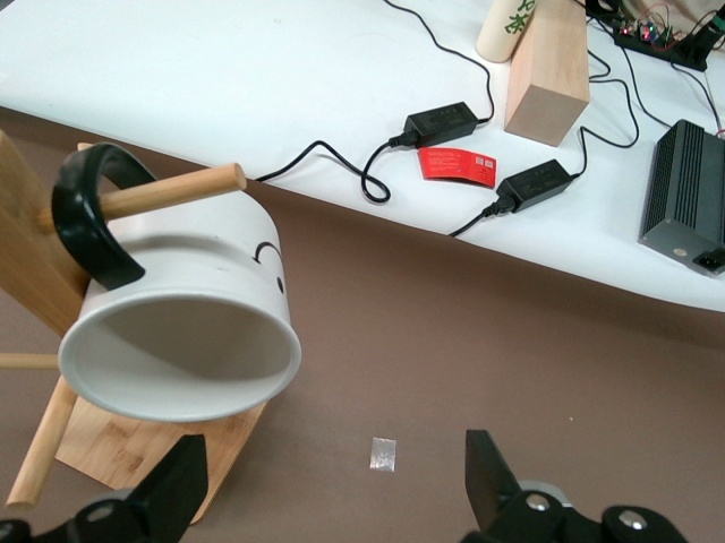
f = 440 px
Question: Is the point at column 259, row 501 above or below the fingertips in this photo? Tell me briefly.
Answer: In the photo, the point at column 259, row 501 is below the fingertips.

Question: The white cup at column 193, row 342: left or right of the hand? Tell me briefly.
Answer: Left, judging by the image.

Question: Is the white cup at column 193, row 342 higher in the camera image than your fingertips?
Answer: Yes.

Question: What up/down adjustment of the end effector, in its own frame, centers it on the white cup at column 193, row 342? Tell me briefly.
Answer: Estimate: 22 mm up.

